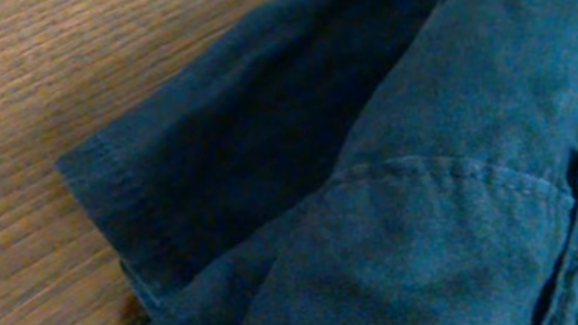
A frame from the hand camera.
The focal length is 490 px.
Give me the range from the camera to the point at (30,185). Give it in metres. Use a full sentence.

The distance from the camera to the point at (30,185) is 0.122 metres.

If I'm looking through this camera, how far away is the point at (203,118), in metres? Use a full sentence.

The camera is separated from the point at (203,118) by 0.130 metres.

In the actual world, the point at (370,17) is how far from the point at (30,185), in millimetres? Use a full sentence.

Measured in 3D, the distance from the point at (370,17) to the point at (30,185) is 110 millimetres.

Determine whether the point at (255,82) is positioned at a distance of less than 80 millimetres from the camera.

no

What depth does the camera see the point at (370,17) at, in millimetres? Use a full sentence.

Along the camera's viewing axis, the point at (370,17) is 151 millimetres out.

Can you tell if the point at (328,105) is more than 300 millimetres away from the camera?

no

